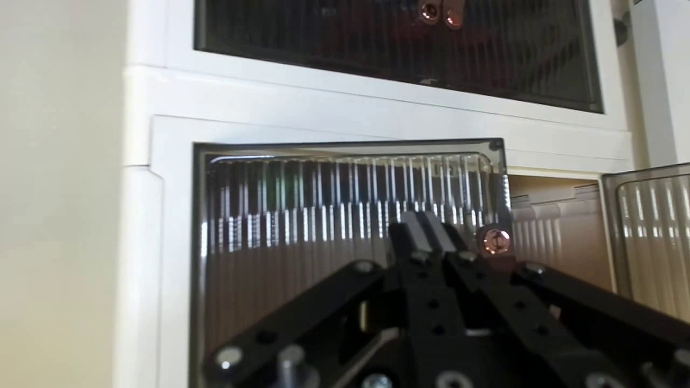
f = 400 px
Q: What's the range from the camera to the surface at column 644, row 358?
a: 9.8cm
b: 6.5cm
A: a: 9.8cm
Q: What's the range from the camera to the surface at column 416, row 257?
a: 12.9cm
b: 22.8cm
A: a: 12.9cm
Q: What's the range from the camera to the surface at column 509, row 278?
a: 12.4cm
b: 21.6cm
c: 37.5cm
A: a: 12.4cm
